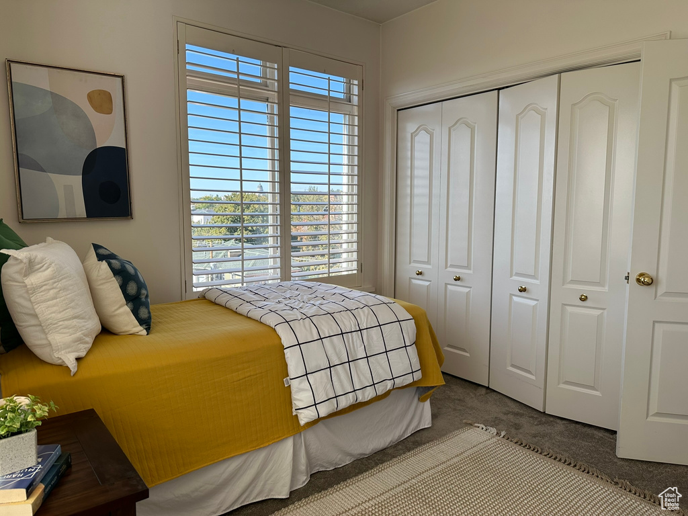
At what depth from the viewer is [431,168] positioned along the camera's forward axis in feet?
11.2

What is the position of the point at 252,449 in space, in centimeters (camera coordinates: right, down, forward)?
(-35, 74, 187)

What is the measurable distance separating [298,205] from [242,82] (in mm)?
854

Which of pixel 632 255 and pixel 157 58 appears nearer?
pixel 632 255

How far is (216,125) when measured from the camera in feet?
9.47

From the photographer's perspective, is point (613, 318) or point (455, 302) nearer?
point (613, 318)

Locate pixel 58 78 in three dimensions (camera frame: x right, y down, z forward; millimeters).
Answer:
(-1402, -884, 2377)

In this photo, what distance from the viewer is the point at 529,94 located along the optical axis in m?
2.83

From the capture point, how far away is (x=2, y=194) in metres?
2.29

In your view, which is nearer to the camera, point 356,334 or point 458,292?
point 356,334

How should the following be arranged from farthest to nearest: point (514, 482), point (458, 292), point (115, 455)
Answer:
point (458, 292), point (514, 482), point (115, 455)

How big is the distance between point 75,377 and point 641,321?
2.34 m

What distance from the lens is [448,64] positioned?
3.25 meters

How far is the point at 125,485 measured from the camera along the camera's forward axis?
1.05 metres

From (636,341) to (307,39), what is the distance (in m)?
2.67

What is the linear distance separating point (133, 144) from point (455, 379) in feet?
8.34

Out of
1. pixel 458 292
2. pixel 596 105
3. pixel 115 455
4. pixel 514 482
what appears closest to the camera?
pixel 115 455

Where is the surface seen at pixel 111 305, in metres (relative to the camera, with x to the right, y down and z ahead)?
(-0.86, 0.18, 1.80)

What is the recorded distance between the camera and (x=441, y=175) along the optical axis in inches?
132

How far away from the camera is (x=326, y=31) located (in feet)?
11.1

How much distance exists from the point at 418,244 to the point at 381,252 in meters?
0.36

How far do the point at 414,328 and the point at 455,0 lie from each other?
224 centimetres

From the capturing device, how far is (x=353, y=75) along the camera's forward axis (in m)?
3.56
